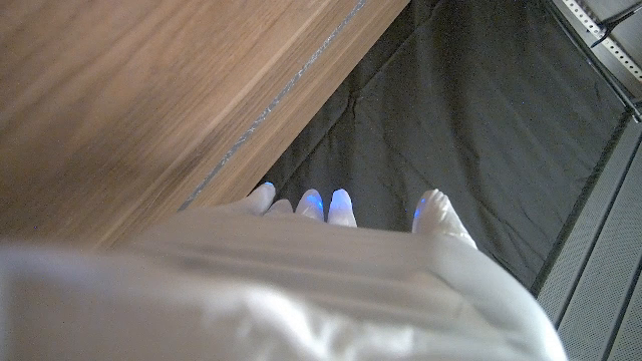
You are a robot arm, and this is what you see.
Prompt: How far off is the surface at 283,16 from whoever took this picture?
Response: ~20.4 cm.

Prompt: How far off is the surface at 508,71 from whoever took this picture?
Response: ~72.7 cm.

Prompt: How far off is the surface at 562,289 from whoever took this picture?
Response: ~120.6 cm.

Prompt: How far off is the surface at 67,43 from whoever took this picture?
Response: ~9.4 cm.

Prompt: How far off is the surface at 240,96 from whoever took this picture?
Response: ~23.2 cm.

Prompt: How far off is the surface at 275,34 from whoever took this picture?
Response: ~21.3 cm.

